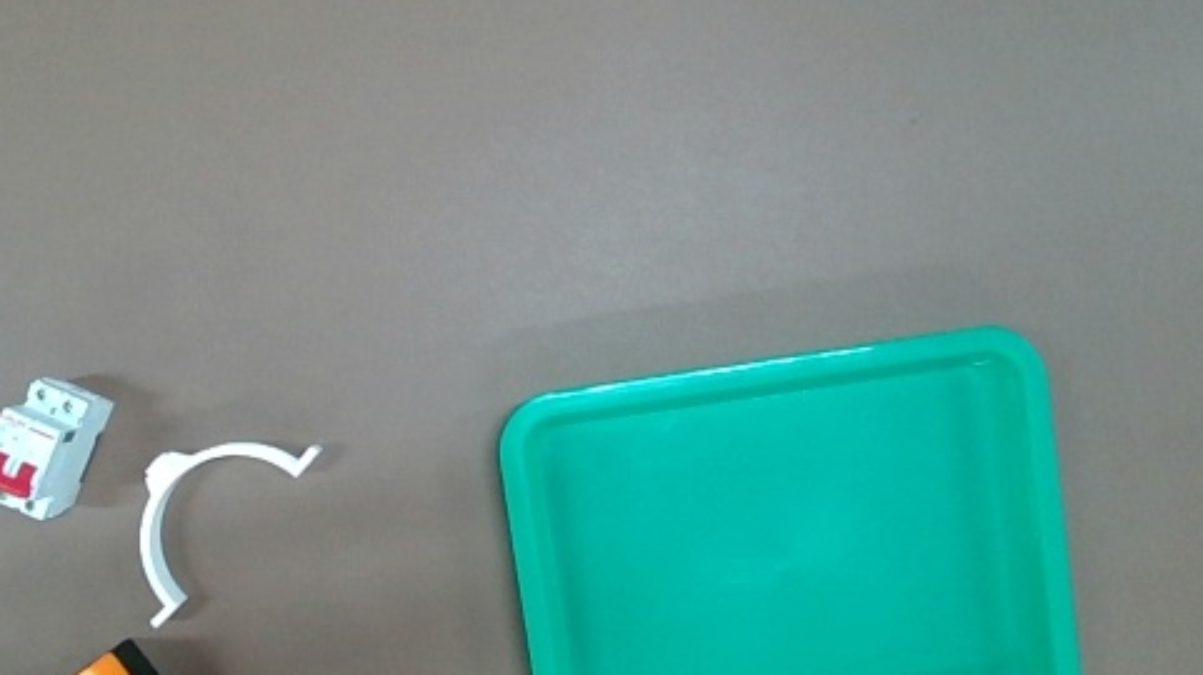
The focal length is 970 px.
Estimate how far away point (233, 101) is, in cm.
60.2
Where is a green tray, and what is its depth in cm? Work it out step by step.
Location: (804, 556)
Endpoints: (524, 609), (1064, 531)
Apparent span = √((1064 - 524)² + (609 - 531)²) = 546 px
True span ≈ 33.3 cm
Distance = focal length × true span / apparent span = 970 × 33.3 / 546 = 59.2 cm
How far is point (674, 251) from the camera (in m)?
0.60
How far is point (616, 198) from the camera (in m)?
0.60
